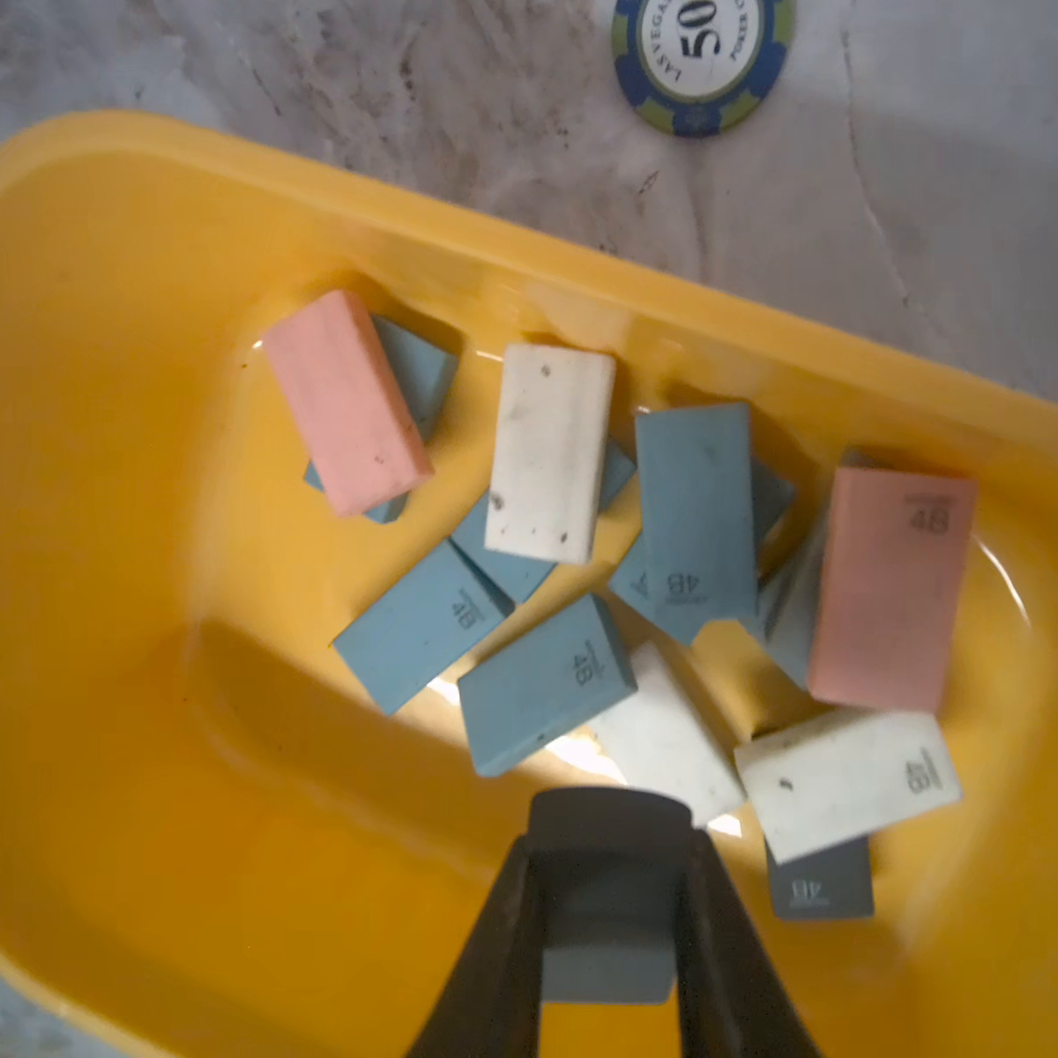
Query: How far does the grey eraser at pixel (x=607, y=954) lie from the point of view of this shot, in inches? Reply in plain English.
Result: Along the camera's viewing axis, the grey eraser at pixel (x=607, y=954) is 3.6 inches out.
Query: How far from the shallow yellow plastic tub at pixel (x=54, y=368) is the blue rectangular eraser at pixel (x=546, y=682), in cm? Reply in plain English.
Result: The estimated distance from the shallow yellow plastic tub at pixel (x=54, y=368) to the blue rectangular eraser at pixel (x=546, y=682) is 11.9 centimetres.
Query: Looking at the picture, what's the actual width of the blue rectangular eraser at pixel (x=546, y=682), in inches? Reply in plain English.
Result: The width across the blue rectangular eraser at pixel (x=546, y=682) works out to 1.0 inches.
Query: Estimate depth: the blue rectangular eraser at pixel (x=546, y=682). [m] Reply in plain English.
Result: From the lens, the blue rectangular eraser at pixel (x=546, y=682) is about 0.144 metres away.
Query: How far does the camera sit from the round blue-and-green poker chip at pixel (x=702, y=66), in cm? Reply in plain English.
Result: The camera is separated from the round blue-and-green poker chip at pixel (x=702, y=66) by 13.4 centimetres.
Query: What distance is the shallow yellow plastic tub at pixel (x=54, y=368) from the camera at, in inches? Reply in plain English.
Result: Seen from the camera, the shallow yellow plastic tub at pixel (x=54, y=368) lies at a depth of 4.7 inches.
